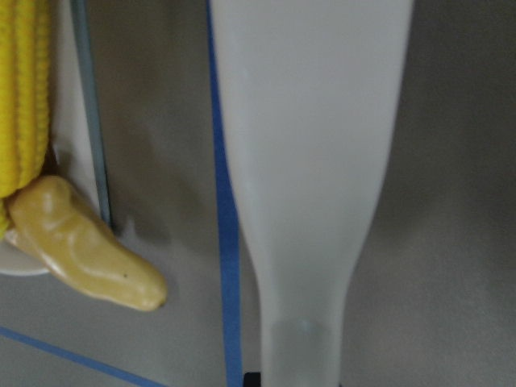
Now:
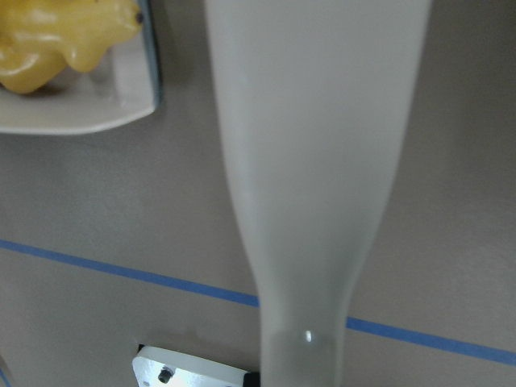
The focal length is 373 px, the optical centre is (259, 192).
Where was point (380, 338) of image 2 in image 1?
out of view
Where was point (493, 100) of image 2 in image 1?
[477, 258]
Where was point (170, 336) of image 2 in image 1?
out of view
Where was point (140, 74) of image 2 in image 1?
[85, 175]
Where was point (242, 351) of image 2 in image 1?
out of view
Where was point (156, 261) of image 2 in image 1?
[107, 353]
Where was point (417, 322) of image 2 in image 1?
out of view
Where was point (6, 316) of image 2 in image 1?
out of view
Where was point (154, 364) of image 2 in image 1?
out of view
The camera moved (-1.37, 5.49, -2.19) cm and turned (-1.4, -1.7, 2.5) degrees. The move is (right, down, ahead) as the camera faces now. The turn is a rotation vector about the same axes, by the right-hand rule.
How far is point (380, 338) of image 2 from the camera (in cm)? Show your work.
In image 1: out of view, so can't triangulate
Estimated depth ≈ 23.6 cm
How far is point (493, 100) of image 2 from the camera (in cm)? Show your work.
In image 1: (477, 258)
Lens distortion: small
Corrected for the turn = (477, 258) rotated by (1.4, 1.7, -2.5) degrees = (494, 240)
Parallax in y = 240 - 100 = 140 px
Pixels from centre = 240 - 192 = 48 px
Depth = (focal length * move down - pixels from centre * move ahead) / parallax = (373 * 5.49 - 48 * (-2.19)) / 140 = (2047.77 - (-105.12)) / 140 = 2152.89 / 140 = 15.4 cm
